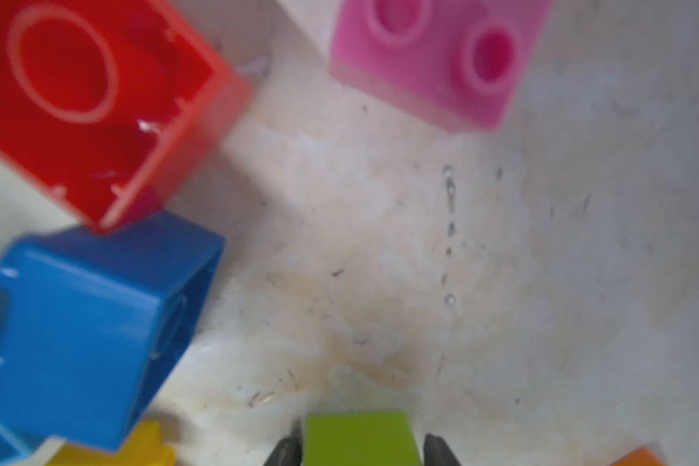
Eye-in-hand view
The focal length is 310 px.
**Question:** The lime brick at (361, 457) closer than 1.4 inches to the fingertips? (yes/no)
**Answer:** Yes.

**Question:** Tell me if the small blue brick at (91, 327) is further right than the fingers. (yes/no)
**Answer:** No.

